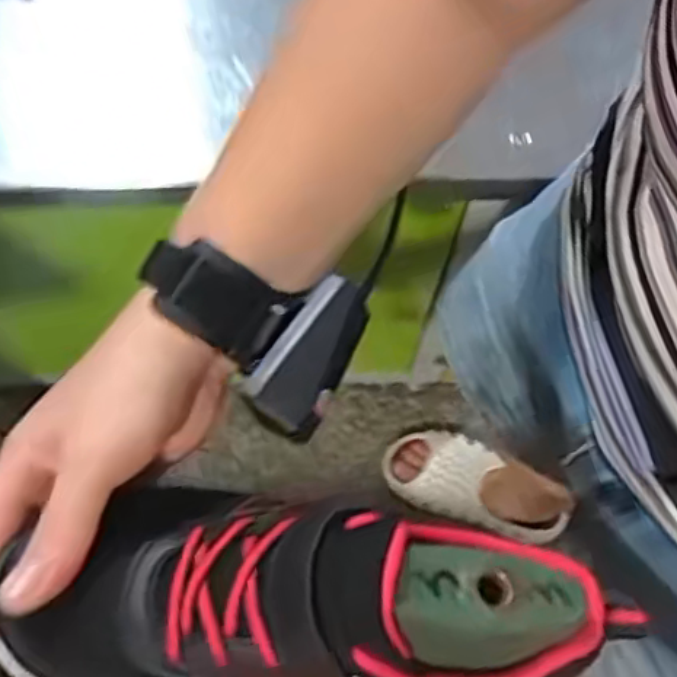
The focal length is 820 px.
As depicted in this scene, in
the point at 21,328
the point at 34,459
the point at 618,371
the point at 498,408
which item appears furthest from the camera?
the point at 21,328

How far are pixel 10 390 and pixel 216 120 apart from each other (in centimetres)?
81.6

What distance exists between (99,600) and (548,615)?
0.17 m

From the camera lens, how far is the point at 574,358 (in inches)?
16.55

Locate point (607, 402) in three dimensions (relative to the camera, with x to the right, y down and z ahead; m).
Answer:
(0.128, 0.029, 0.398)

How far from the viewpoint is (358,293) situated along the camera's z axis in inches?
14.34

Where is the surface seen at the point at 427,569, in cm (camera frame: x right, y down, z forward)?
(3.1, 8.0, 30.4)

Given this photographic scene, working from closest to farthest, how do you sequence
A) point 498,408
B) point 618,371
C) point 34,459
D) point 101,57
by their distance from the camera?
point 34,459, point 618,371, point 498,408, point 101,57

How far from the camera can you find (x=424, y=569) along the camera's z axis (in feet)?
0.99

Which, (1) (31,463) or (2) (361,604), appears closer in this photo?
(2) (361,604)

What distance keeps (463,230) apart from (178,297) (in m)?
0.47

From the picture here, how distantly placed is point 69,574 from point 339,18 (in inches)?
9.57

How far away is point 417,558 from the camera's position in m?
0.31

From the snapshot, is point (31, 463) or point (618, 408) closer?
point (31, 463)

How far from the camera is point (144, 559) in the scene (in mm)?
338

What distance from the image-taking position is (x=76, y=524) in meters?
0.33

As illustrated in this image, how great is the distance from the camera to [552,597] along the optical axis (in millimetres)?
311

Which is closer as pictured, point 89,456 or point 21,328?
point 89,456

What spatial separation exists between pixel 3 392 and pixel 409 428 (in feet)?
2.09

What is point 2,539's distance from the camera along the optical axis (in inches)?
13.77

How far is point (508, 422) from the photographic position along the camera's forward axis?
0.62 m

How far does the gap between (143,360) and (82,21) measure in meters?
0.54

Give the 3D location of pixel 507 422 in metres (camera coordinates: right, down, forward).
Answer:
(0.125, 0.059, 0.620)
